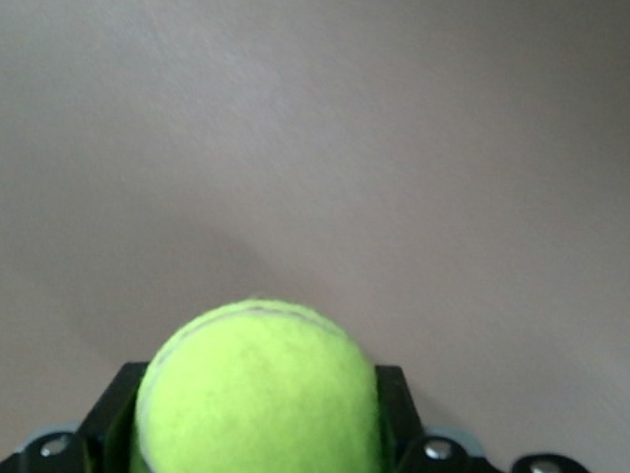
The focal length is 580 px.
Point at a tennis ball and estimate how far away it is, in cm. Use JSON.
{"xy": [259, 408], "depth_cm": 12.4}
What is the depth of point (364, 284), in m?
0.21
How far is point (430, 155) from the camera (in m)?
0.22
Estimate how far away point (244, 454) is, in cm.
12.0
